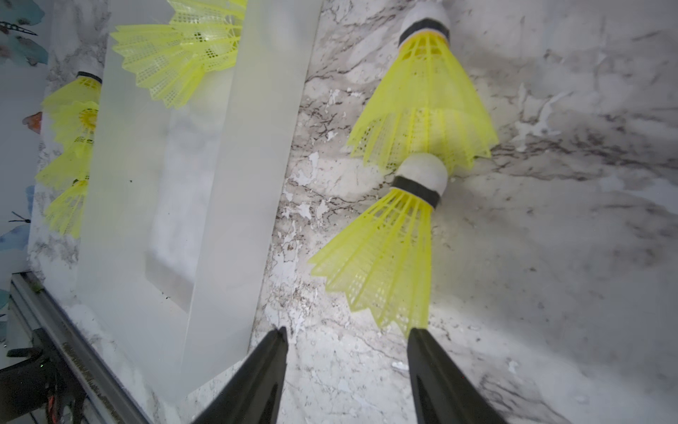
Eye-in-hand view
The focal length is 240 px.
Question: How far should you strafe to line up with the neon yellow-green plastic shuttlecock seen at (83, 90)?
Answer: Relative to the jaws, the side-to-side position of the neon yellow-green plastic shuttlecock seen at (83, 90) is 31.6 cm left.

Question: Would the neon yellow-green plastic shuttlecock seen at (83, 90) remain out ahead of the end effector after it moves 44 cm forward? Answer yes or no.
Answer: no

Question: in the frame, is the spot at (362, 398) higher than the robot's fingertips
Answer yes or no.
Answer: No.

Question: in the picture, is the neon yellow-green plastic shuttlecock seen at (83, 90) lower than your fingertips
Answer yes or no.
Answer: No.

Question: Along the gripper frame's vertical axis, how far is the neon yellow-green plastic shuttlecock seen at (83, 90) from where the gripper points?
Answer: In the gripper's own frame, the neon yellow-green plastic shuttlecock seen at (83, 90)'s up/down displacement from the approach line is 8.1 cm up.

